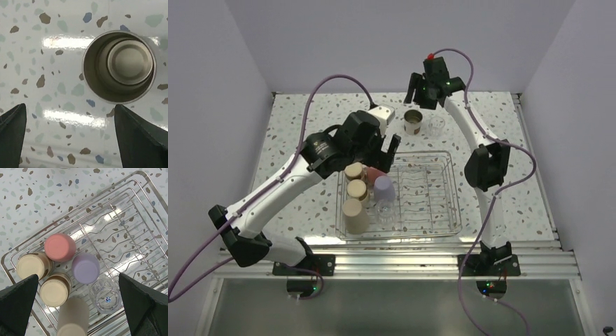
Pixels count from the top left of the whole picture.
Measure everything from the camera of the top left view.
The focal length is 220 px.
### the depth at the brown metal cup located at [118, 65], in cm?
28.1 centimetres

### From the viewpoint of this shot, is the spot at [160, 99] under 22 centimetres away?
no

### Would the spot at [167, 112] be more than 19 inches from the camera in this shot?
no

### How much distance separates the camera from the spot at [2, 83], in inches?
15.3 inches

